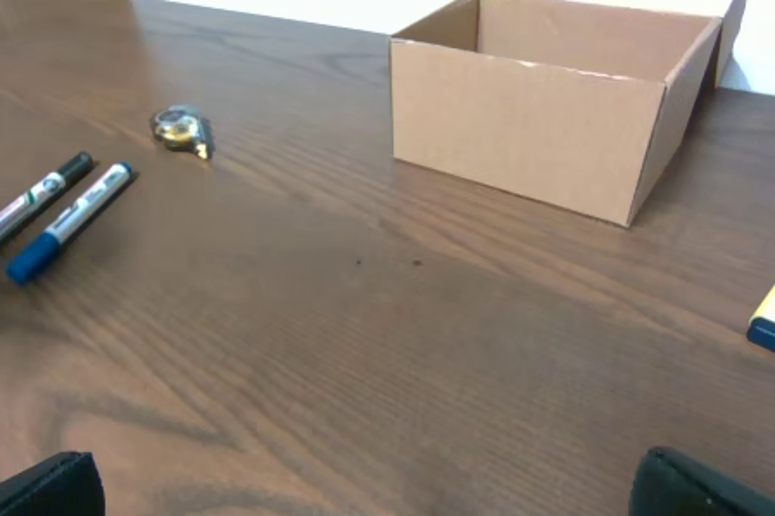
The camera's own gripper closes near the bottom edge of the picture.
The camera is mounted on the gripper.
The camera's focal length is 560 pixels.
Question: teleop check: sideways distance from claw to the blue marker at <40, 254> (centimetres)?
Answer: left 22.4

Question: teleop check: sideways distance from claw to the box at <546, 85> (centimetres)?
Answer: right 11.2

Question: If the gripper moves 20 centimetres in the direction it points, is it still short of the blue marker at <40, 254>, or not?
Answer: yes

